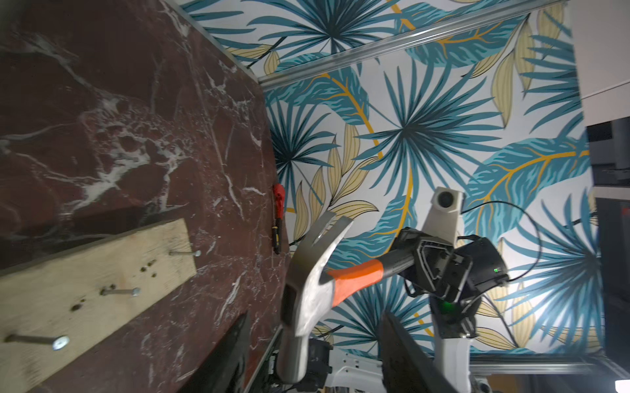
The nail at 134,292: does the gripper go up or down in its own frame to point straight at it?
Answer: In the tool frame, the vertical direction toward the nail at 134,292 is down.
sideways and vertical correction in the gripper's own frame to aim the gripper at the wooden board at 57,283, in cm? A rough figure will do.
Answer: Move the gripper 21 cm left and 5 cm down.
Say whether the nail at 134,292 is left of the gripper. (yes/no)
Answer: Yes.
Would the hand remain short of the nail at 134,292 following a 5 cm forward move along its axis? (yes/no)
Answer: Yes.
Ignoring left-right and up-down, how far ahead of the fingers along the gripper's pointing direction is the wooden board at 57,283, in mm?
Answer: Something like 67 mm.
